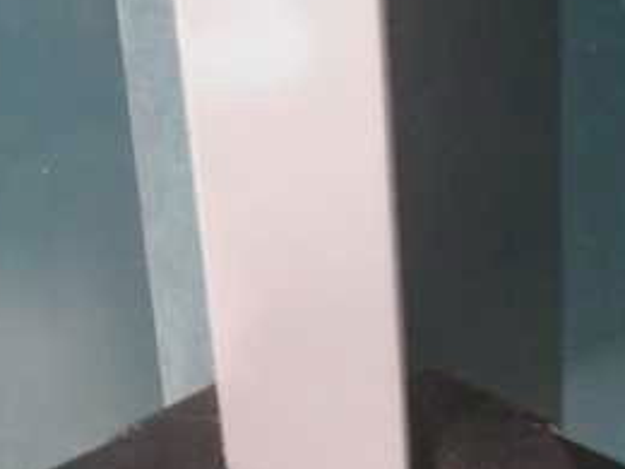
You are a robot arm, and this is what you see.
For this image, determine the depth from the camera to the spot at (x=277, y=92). 4.5 in
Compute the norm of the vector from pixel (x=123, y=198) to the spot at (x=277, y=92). 2.2 in
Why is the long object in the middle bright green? It isn't green; the long object in the middle is pale pinkish white.
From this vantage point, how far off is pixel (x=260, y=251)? 4.7 in
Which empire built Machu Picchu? The Inca Empire
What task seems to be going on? The gripper seems to be close to a pale, flat-sided object, perhaps to grasp it, though the task isn't clear.
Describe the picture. A blurry close-up shows a long, pale pinkish-white object running up the middle, with a dark band to its right, blue-grey surfaces around it and dark gripper parts at the bottom.
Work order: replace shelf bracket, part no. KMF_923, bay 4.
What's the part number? The part number is KMF_923.
